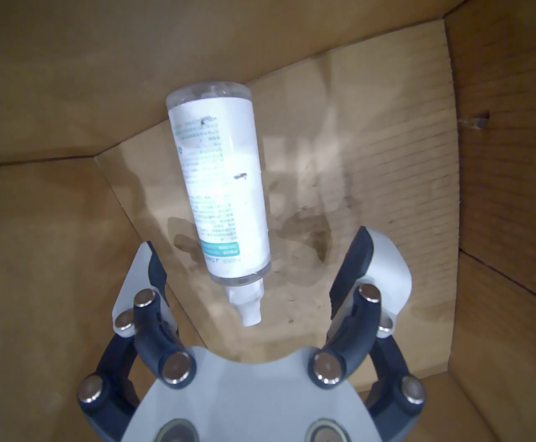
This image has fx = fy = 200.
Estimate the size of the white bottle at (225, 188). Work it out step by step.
Real size: about 14.0 cm
Endpoints: (205, 83), (251, 325)
Size in the image = sqrt((251 - 205)^2 + (325 - 83)^2) = 246 px
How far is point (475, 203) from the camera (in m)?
0.114
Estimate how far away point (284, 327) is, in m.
0.177
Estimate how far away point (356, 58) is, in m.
0.102
